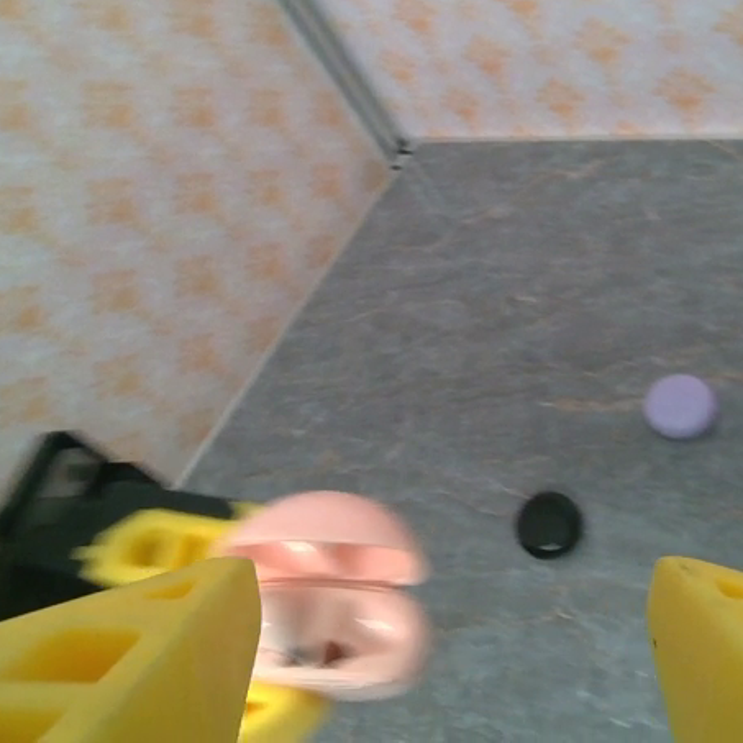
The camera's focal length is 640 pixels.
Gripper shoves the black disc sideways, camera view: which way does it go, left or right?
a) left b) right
b

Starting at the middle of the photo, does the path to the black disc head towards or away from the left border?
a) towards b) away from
b

